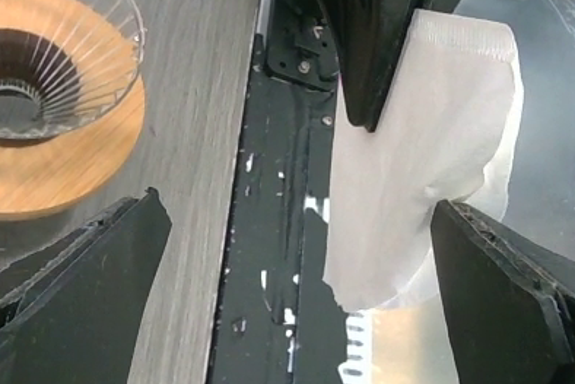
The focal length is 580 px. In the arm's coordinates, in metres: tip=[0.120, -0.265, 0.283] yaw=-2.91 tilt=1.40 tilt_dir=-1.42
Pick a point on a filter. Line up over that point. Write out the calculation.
Filter: pixel (425, 154)
Spot straight below the gripper: (115, 354)
Error right in the image ≈ 0.032 m
Error up in the image ≈ 0.016 m
Image right, in the arm's axes = (cos(yaw), sin(yaw)) = (cos(-2.91), sin(-2.91)) = (-0.973, -0.230)
Image up, in the arm's axes = (-sin(yaw), cos(yaw)) = (0.230, -0.973)
Move = error right × image right + error up × image up = 0.032 × (-0.973, -0.230) + 0.016 × (0.230, -0.973) = (-0.027, -0.023) m
Target = tip + move = (0.120, -0.265) + (-0.027, -0.023) = (0.093, -0.288) m
Distance to move = √((-0.027)² + (-0.023)²) = 0.035 m
Lined up before moving (within 0.02 m)? 0.035 ≥ 0.02, so no
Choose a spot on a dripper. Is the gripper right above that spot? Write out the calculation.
Dripper: pixel (5, 22)
Spot straight below the gripper: (115, 354)
Error right in the image ≈ -0.094 m
Error up in the image ≈ 0.118 m
Image right, in the arm's axes = (cos(yaw), sin(yaw)) = (cos(-2.91), sin(-2.91)) = (-0.973, -0.230)
Image up, in the arm's axes = (-sin(yaw), cos(yaw)) = (0.230, -0.973)
Move = error right × image right + error up × image up = -0.094 × (-0.973, -0.230) + 0.118 × (0.230, -0.973) = (0.119, -0.093) m
Target = tip + move = (0.120, -0.265) + (0.119, -0.093) = (0.239, -0.358) m
Distance to move = √(0.119² + (-0.093)²) = 0.151 m
Lined up (within 0.02 m)? 0.151 ≥ 0.02, so no
